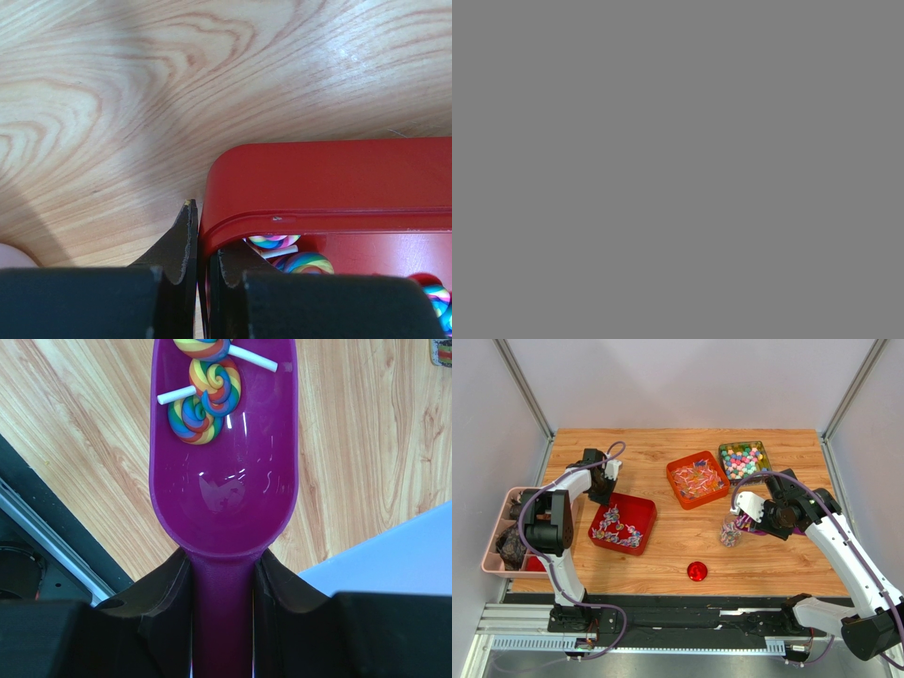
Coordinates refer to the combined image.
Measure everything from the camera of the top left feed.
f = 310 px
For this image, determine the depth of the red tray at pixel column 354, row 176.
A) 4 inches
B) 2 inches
A

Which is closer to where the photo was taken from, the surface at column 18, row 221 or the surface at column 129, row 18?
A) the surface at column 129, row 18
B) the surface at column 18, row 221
A

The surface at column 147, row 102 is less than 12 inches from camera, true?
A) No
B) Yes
B

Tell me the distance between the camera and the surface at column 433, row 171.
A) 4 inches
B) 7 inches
A

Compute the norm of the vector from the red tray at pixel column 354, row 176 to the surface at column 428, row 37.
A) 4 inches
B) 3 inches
B

